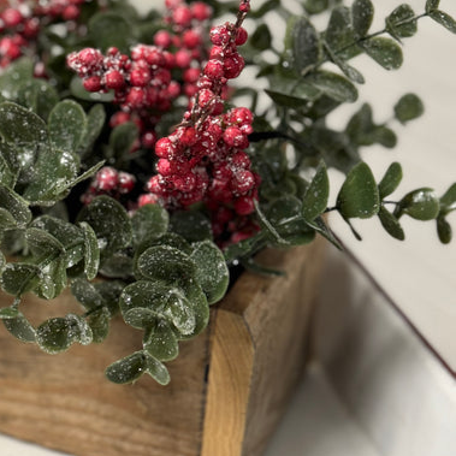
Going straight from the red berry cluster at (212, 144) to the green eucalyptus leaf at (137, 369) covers 122 millimeters.
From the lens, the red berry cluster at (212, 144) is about 666 millimeters away.
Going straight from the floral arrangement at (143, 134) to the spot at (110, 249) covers 85 millimeters.
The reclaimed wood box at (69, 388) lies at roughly 818 millimeters from the camera.
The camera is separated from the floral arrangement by 799 millimeters.
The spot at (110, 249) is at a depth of 741 millimeters.
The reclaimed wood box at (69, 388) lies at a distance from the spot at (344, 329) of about 215 millimeters.
